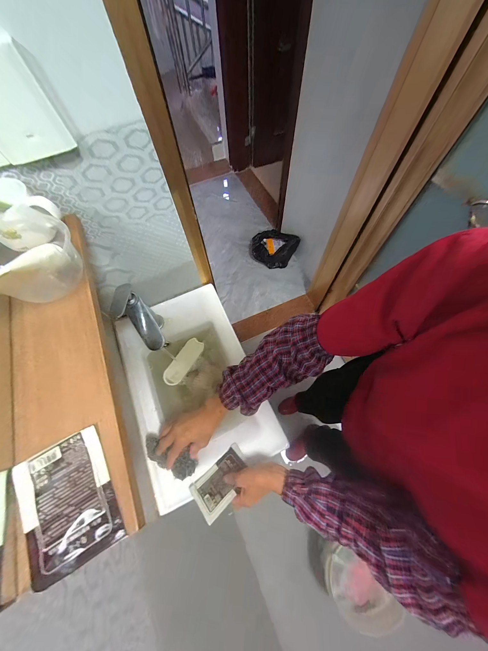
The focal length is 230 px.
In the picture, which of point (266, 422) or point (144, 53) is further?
point (266, 422)

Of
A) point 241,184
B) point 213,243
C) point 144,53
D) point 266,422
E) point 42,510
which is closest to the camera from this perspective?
point 42,510

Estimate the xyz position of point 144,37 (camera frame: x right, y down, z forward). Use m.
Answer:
(-0.115, -0.333, 0.263)

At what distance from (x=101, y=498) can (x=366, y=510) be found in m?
0.35

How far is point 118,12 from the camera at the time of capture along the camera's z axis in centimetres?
24.2

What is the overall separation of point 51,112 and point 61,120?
12 millimetres

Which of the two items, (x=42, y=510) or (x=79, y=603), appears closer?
(x=42, y=510)

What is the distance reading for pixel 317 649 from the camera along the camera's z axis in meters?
0.94

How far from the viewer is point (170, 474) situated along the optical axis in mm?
496

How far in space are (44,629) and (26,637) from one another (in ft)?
0.06

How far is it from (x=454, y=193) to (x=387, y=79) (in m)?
0.35

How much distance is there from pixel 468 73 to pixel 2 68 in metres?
0.72

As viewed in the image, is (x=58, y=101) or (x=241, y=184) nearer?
(x=58, y=101)

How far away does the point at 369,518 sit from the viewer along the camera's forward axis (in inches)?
12.63

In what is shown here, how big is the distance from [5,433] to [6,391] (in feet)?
0.15

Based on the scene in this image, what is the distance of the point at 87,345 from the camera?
0.929 ft

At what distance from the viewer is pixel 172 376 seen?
62.0 cm

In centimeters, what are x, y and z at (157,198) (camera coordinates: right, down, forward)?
(-16.2, -23.7, 42.3)

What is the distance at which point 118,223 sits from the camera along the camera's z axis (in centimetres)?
43.4

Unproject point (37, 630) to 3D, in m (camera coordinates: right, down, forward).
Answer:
(-0.189, 0.279, 0.209)

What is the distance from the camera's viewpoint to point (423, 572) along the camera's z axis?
0.25 metres

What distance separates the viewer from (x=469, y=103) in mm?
448

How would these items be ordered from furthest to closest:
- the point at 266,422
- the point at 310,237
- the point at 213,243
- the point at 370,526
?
the point at 213,243 > the point at 310,237 > the point at 266,422 > the point at 370,526
